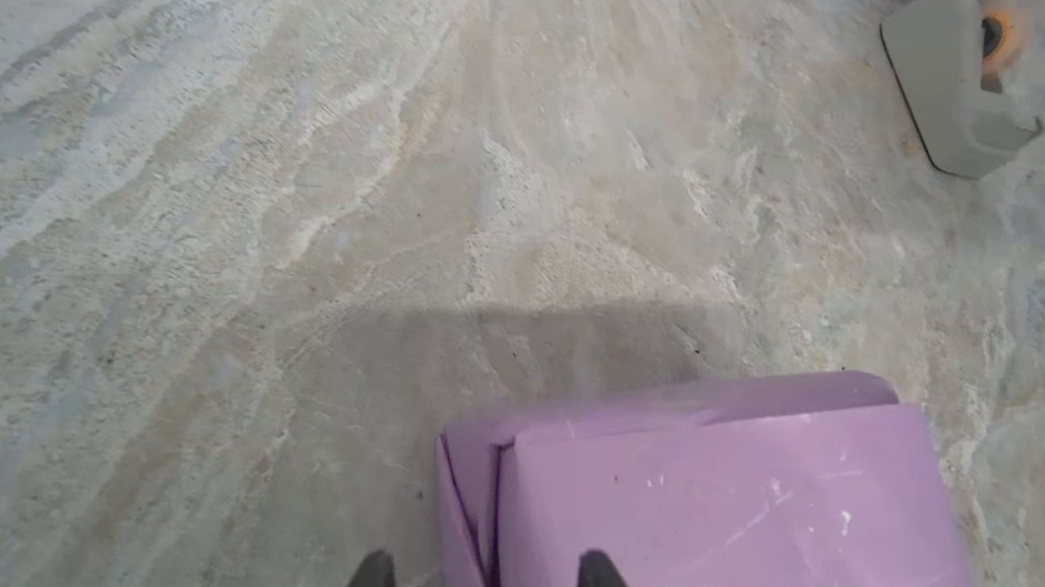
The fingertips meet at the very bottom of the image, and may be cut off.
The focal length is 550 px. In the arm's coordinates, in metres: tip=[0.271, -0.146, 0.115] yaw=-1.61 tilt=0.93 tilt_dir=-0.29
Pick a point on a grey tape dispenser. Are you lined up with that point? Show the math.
Grey tape dispenser: pixel (945, 91)
Spot straight below the gripper: (386, 557)
Error right in the image: about 0.342 m
Error up in the image: about 0.251 m
Image right, in the arm's axes = (cos(yaw), sin(yaw)) = (cos(-1.61), sin(-1.61)) = (-0.039, -0.999)
Image up, in the arm's axes = (-sin(yaw), cos(yaw)) = (0.999, -0.039)
Move = error right * image right + error up * image up = 0.342 * (-0.039, -0.999) + 0.251 * (0.999, -0.039) = (0.237, -0.351) m
New position = tip + move = (0.271, -0.146) + (0.237, -0.351) = (0.508, -0.497) m
Length of the move = sqrt(0.237^2 + (-0.351)^2) = 0.424 m
Lined up (within 0.02 m)? 0.424 >= 0.02, so no
